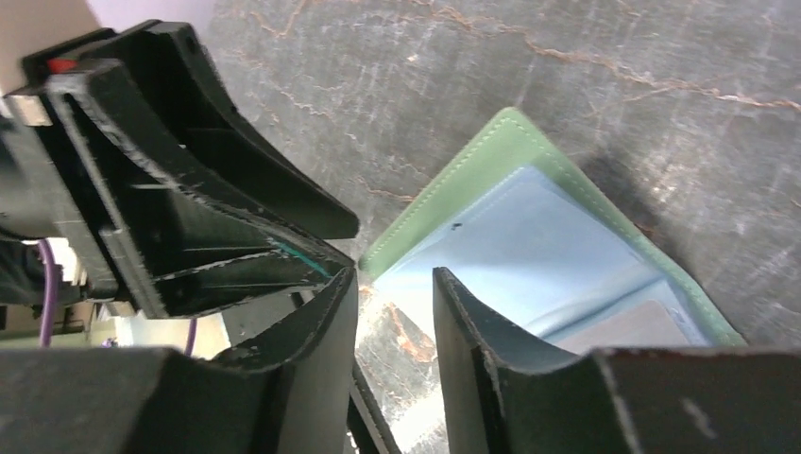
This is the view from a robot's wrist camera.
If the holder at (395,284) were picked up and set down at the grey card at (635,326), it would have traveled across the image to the right.
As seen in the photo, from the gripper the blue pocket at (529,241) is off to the right.
